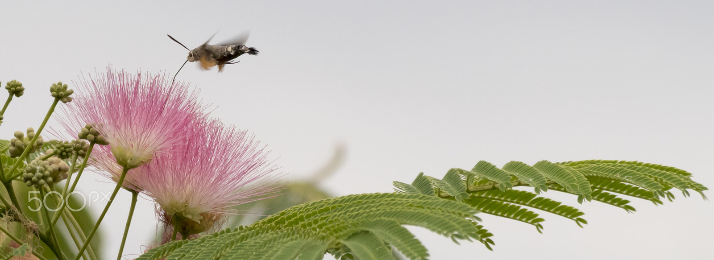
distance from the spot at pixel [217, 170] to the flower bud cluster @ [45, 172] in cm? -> 9.1
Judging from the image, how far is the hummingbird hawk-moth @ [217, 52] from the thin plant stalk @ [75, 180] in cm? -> 12.6
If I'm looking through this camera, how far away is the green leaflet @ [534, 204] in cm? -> 45.8
